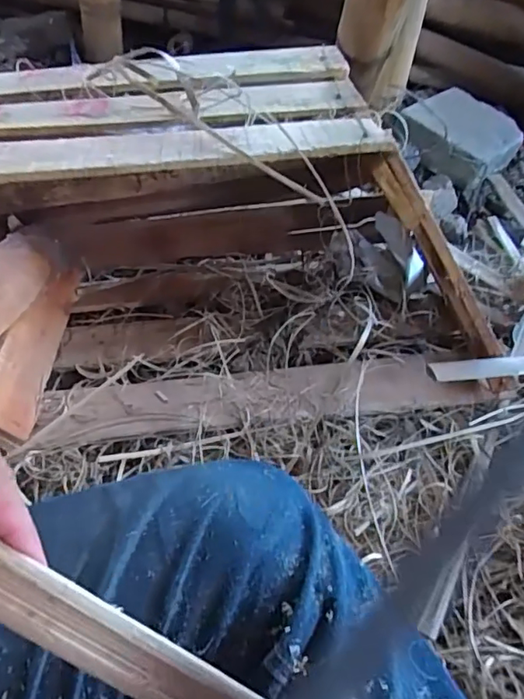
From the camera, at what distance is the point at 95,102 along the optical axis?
55.5 centimetres

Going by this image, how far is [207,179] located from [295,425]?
0.368 m

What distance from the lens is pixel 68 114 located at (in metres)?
0.537

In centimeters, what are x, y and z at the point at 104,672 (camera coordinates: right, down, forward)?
(-5.1, 10.4, 17.4)

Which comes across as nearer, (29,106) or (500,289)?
(29,106)

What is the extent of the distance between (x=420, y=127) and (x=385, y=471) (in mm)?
773

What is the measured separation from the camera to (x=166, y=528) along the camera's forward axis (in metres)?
0.308

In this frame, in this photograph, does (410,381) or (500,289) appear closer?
(410,381)

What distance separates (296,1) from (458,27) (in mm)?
370

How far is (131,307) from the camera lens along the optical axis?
0.781 meters

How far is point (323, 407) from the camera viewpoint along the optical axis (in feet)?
2.137

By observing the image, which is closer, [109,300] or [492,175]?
[109,300]

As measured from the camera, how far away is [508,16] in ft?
4.020

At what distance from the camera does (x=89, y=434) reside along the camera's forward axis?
62.7 cm

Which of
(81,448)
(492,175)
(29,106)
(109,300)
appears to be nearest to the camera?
(29,106)

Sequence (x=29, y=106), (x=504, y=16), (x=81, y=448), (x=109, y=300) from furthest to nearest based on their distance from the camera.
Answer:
(x=504, y=16), (x=109, y=300), (x=81, y=448), (x=29, y=106)

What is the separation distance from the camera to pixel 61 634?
0.564 ft

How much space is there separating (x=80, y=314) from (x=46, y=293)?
0.071 metres

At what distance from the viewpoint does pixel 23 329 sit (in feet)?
2.157

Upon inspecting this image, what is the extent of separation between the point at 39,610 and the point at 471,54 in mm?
1414

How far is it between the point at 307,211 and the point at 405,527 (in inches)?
18.34

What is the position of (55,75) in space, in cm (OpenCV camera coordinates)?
(-23.7, -31.3, 61.9)

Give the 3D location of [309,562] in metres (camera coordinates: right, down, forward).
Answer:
(0.027, 0.123, 0.311)
